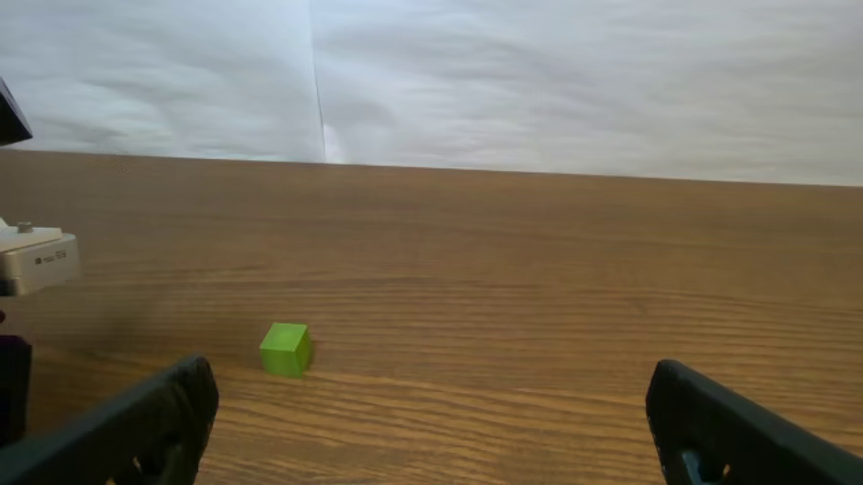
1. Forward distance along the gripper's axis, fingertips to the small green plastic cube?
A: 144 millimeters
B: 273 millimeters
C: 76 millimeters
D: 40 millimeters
A
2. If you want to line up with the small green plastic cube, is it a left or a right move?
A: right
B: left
B
